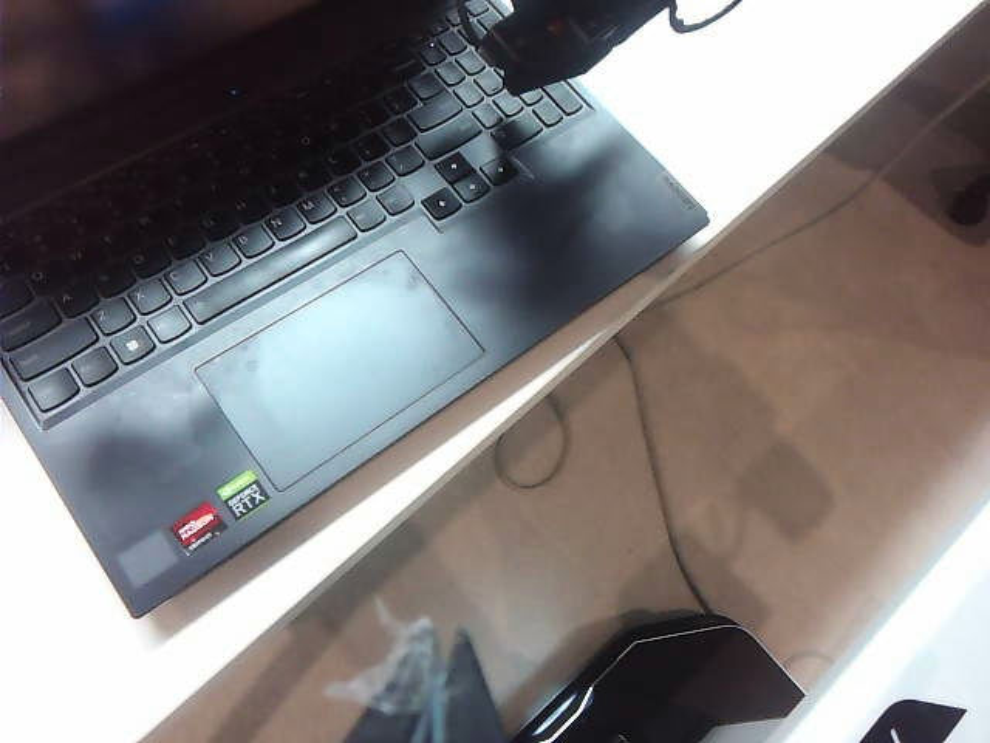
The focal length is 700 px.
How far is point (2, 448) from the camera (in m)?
0.335
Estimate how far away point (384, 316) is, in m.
0.363
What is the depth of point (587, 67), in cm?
34.5
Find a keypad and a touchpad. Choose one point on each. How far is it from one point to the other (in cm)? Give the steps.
Keypad: pixel (234, 202), depth ≈ 37.9 cm
Touchpad: pixel (341, 364), depth ≈ 35.0 cm
Offset in the image plane ≈ 10.8 cm
Depth offset = 37.9 - 35.0 = 2.9 cm
Total distance = √(offset in the image plane² + depth offset²) = √(10.8² + 2.9²) = 11.2 cm
